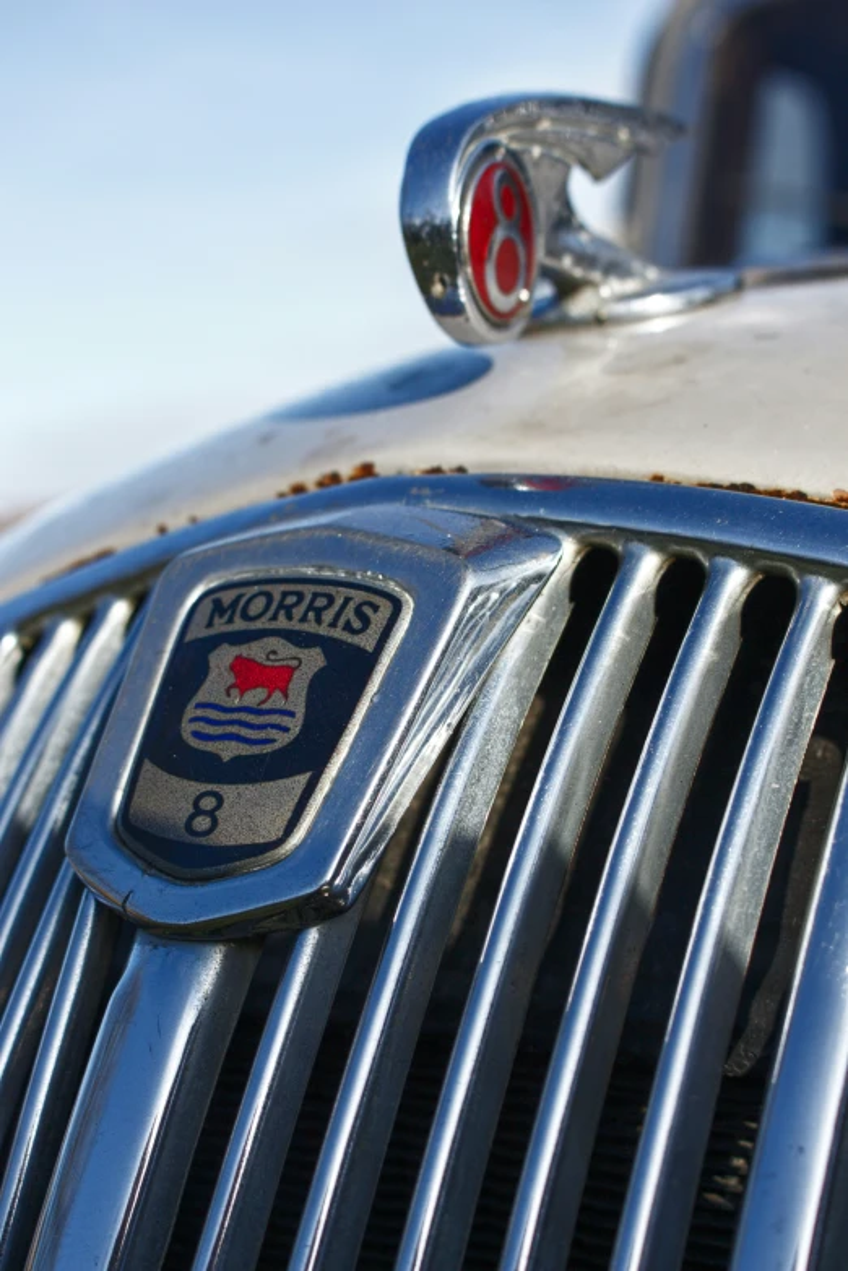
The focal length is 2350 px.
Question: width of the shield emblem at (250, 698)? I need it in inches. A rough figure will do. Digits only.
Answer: 1

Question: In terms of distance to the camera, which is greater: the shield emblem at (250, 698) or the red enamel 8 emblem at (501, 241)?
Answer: red enamel 8 emblem

